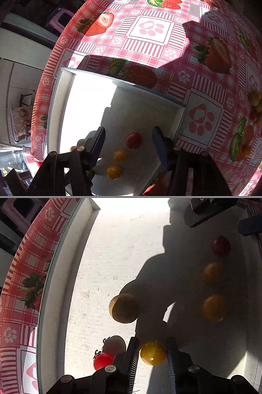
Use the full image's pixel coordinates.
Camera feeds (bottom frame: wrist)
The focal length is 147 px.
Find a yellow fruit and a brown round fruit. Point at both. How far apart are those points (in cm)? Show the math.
Yellow fruit: at (153, 353), depth ≈ 11.4 cm
Brown round fruit: at (124, 308), depth ≈ 11.7 cm
Difference in the image plane ≈ 4.3 cm
Depth difference = 11.7 − 11.4 = 0.3 cm
Total distance = √(difference in the image plane² + depth difference²) = √(4.3² + 0.3²) = 4.3 cm
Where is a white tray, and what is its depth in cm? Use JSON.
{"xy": [56, 308], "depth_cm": 13.0}
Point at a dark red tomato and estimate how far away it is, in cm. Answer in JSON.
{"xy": [221, 245], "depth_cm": 13.7}
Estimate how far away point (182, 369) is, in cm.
8.0
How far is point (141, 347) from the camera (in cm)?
12.8
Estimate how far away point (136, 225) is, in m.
0.155
